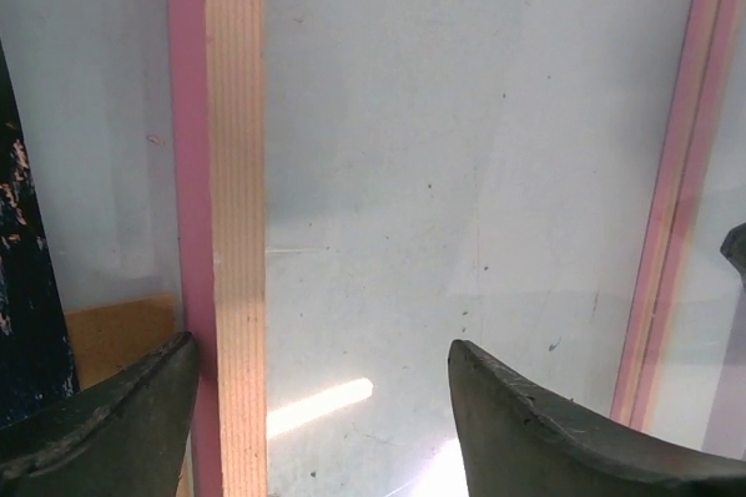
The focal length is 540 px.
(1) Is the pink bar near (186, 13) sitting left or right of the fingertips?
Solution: Left
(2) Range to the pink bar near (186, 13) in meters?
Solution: 0.127 meters
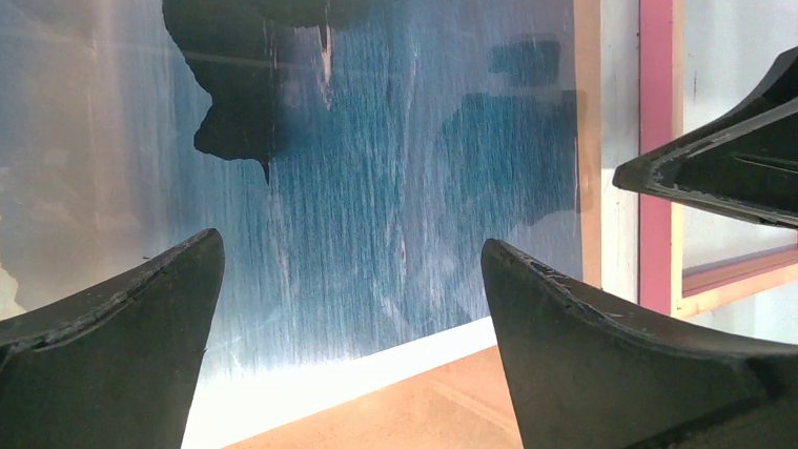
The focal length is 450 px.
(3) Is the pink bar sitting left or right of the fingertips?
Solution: Right
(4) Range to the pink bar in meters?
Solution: 0.304 meters
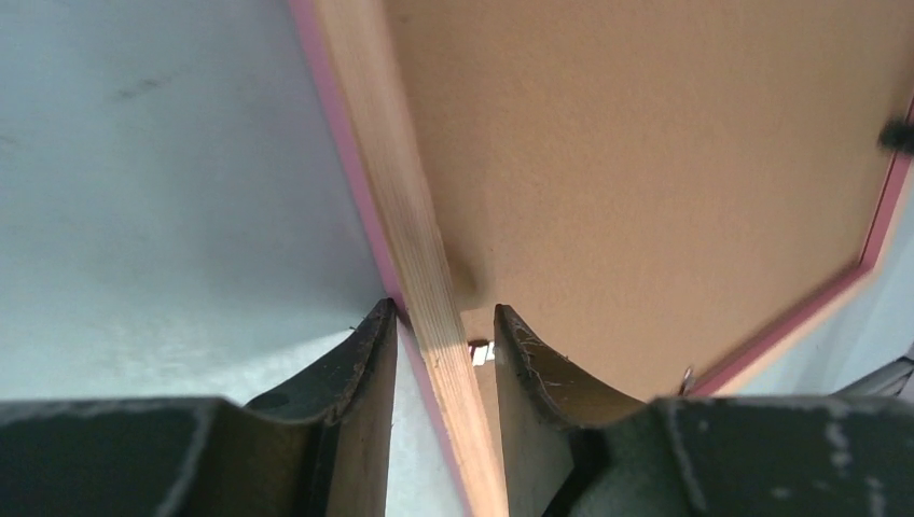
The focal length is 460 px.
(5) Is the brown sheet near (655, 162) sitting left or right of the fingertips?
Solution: Right
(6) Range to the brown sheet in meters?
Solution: 0.186 meters
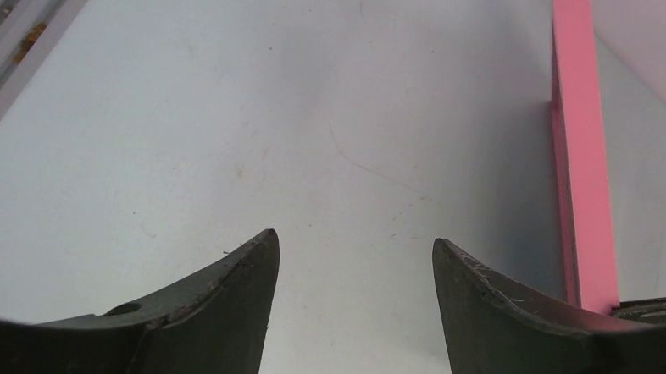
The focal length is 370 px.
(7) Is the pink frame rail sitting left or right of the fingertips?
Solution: Right
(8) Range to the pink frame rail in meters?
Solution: 0.231 meters
